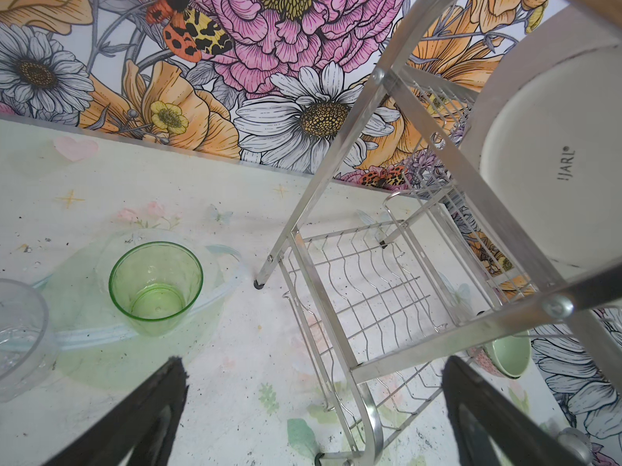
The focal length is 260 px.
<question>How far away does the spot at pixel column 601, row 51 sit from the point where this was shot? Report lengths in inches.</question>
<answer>Approximately 5.4 in</answer>
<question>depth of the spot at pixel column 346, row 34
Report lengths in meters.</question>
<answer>Approximately 0.412 m</answer>
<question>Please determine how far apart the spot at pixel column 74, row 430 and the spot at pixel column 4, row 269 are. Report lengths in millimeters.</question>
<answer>Approximately 183 mm</answer>
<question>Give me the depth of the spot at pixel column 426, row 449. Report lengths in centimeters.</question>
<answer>Approximately 39.8 cm</answer>
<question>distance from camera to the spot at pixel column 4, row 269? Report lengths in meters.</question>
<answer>Approximately 0.296 m</answer>
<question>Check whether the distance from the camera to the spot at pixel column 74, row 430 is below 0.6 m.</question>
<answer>Yes</answer>
